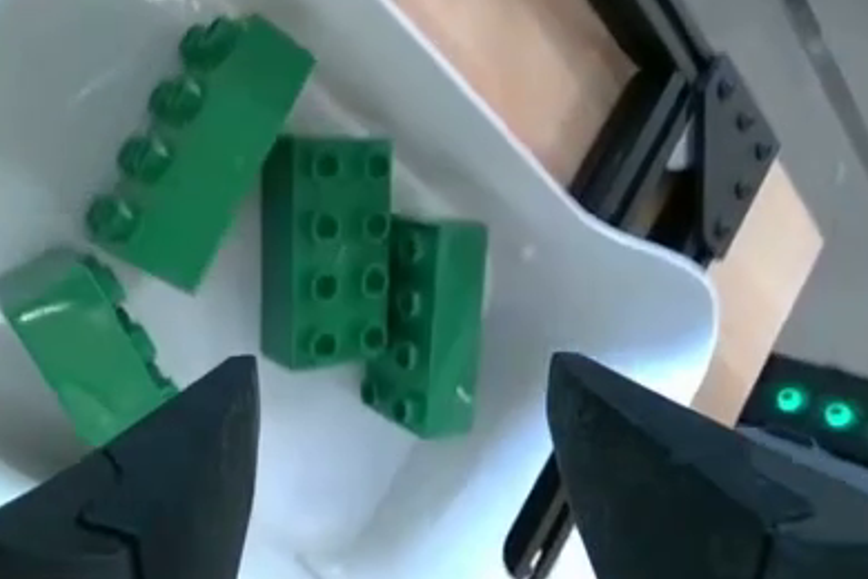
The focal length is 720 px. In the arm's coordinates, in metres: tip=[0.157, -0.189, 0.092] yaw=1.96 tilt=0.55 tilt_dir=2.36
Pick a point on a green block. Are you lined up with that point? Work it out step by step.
Green block: at (159, 221)
Where the gripper would land: (180, 270)
Error right in the image: about -0.017 m
Error up in the image: about 0.019 m
Image right, in the arm's axes = (cos(yaw), sin(yaw)) = (cos(1.96), sin(1.96)) = (-0.379, 0.925)
Image up, in the arm's axes = (-sin(yaw), cos(yaw)) = (-0.925, -0.379)
Move = error right * image right + error up * image up = -0.017 * (-0.379, 0.925) + 0.019 * (-0.925, -0.379) = (-0.011, -0.023) m
Goal = tip + move = (0.157, -0.189) + (-0.011, -0.023) = (0.146, -0.212) m
Distance to move = sqrt((-0.011)^2 + (-0.023)^2) = 0.025 m
Lined up (within 0.02 m)? 0.025 >= 0.02, so no
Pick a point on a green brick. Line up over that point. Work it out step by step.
Green brick: at (90, 348)
Where the gripper would land: (180, 270)
Error right in the image: about -0.032 m
Error up in the image: about -0.010 m
Image right, in the arm's axes = (cos(yaw), sin(yaw)) = (cos(1.96), sin(1.96)) = (-0.379, 0.925)
Image up, in the arm's axes = (-sin(yaw), cos(yaw)) = (-0.925, -0.379)
Move = error right * image right + error up * image up = -0.032 * (-0.379, 0.925) + (-0.010) * (-0.925, -0.379) = (0.021, -0.026) m
Goal = tip + move = (0.157, -0.189) + (0.021, -0.026) = (0.178, -0.215) m
Distance to move = sqrt(0.021^2 + (-0.026)^2) = 0.033 m
Already lined up (within 0.02 m)? 0.033 >= 0.02, so no
